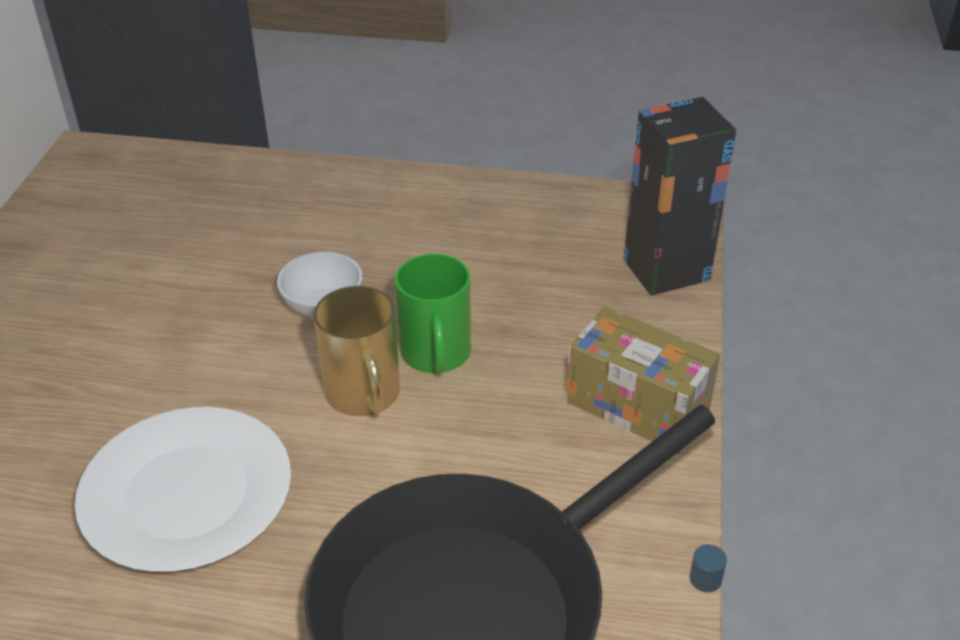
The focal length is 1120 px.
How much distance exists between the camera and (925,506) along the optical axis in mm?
2209

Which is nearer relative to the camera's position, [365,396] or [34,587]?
[34,587]

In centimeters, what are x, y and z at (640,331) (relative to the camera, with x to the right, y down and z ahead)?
(15.5, 1.1, 108.4)

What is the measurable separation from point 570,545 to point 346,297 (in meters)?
0.333

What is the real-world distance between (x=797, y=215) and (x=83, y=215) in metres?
2.048

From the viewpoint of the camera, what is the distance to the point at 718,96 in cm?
337.7

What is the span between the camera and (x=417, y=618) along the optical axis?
931 mm

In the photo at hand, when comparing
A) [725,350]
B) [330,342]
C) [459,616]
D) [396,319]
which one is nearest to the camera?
[459,616]

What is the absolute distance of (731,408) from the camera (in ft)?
7.907

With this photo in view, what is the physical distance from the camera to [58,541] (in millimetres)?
996

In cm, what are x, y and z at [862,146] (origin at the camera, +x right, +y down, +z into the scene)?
(108.2, -49.1, 316.9)

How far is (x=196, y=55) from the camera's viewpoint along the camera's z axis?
235.5 centimetres

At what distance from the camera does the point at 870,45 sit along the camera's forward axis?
360.9cm

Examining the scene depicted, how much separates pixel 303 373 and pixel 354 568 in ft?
0.855

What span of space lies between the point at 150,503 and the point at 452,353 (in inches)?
12.82

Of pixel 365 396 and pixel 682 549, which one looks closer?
pixel 682 549

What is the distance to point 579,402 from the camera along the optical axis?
43.63 inches
